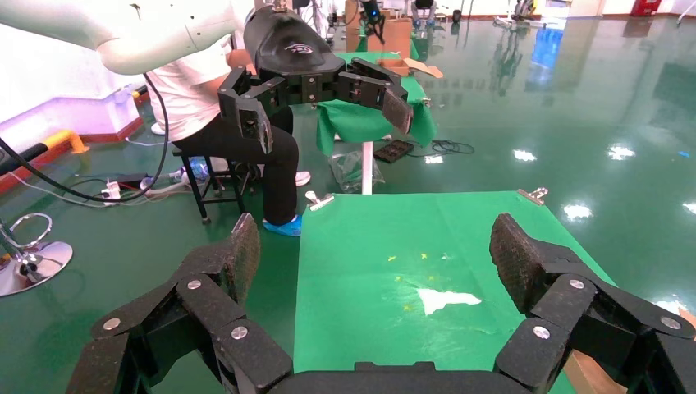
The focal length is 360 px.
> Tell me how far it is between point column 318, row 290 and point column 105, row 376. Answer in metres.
0.736 metres
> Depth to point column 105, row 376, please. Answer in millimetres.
72 millimetres
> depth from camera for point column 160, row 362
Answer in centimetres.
9.3 centimetres
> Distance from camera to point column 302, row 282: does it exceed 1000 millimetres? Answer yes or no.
no
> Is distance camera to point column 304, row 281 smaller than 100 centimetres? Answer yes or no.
yes
